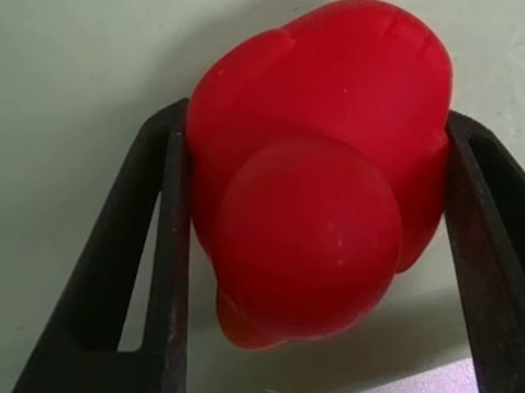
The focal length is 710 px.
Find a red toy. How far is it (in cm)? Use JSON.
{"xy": [321, 104], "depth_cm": 10.2}
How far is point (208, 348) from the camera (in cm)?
12.7
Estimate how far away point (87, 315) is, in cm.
8.2
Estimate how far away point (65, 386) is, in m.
0.07
